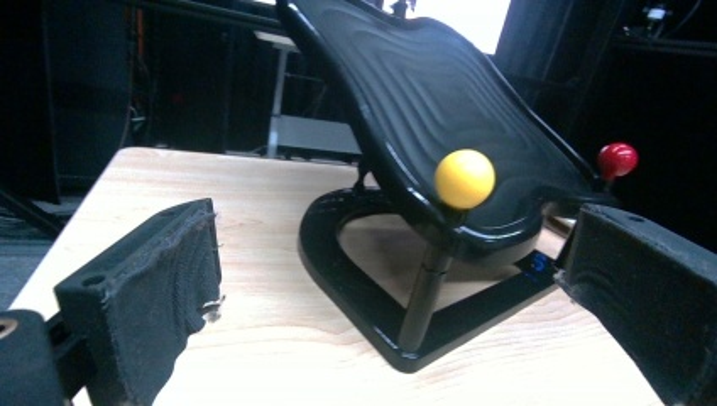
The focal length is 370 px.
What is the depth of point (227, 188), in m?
0.437
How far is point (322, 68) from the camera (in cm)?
26.5
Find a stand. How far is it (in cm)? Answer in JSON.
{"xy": [372, 305], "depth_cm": 28.3}
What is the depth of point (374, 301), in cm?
28.6
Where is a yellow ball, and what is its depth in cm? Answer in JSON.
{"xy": [464, 178], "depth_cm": 18.8}
